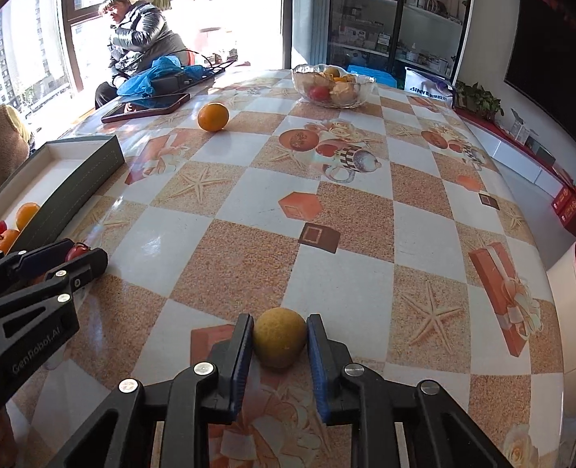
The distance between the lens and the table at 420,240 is 17 cm.
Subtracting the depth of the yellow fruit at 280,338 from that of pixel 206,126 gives 15 cm.
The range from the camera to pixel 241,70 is 48 cm.
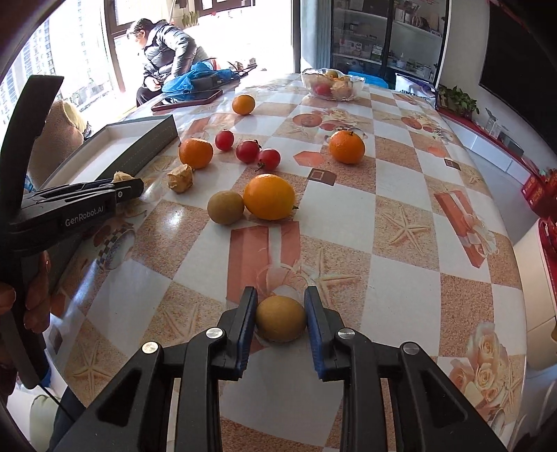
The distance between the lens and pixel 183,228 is 16 cm.
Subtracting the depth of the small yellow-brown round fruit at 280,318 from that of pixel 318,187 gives 9 cm.
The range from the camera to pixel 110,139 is 29 cm.
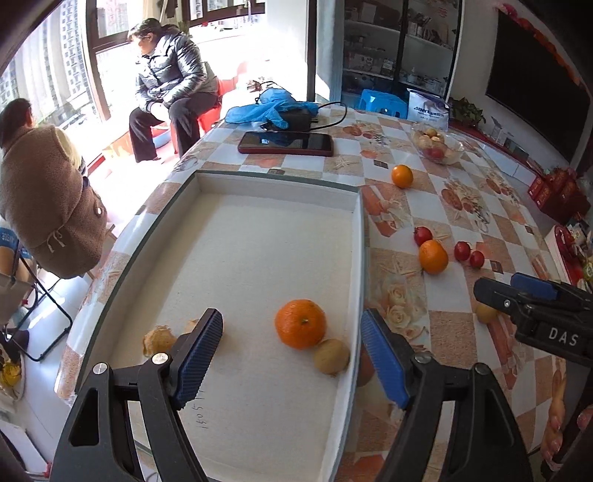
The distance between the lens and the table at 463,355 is 16 cm.
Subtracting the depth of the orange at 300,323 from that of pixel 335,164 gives 18 cm.
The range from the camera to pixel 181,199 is 24 cm.
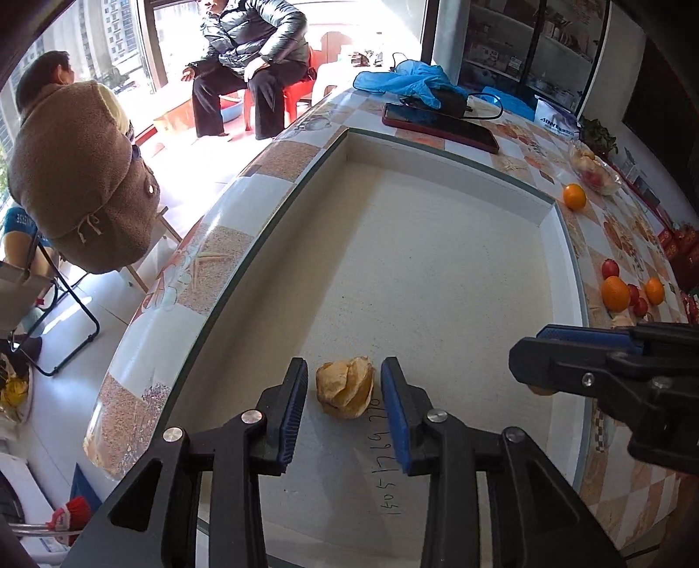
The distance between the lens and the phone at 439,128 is 28 cm.
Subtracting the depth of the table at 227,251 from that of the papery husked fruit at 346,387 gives -6 cm.
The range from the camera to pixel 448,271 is 17 cm.
